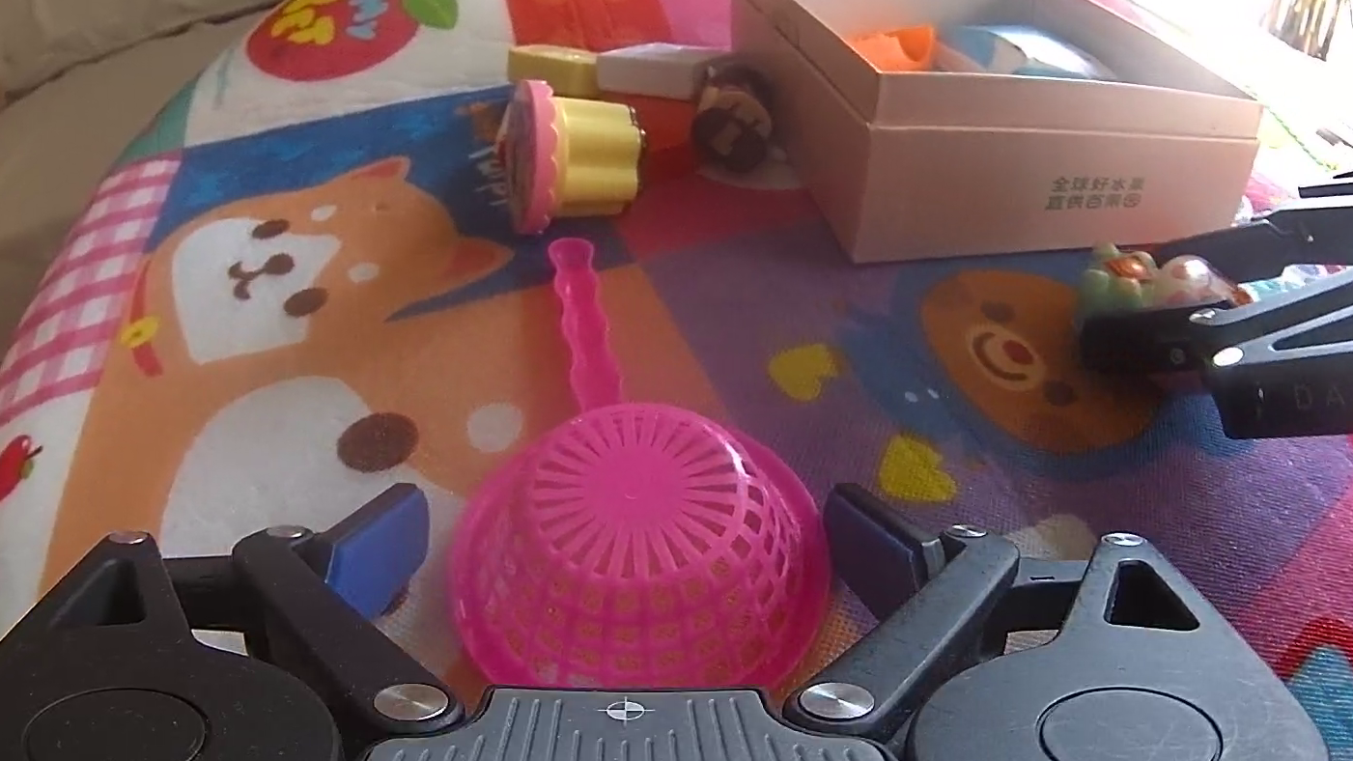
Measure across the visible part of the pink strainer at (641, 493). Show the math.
Physical size ≈ 6.2 cm
Endpoints: (519, 454), (827, 554)
Size in the image = √((827 − 519)² + (554 − 454)²) = 324 px
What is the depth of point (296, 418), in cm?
19.5
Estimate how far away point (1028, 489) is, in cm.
16.2
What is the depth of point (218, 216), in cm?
29.2
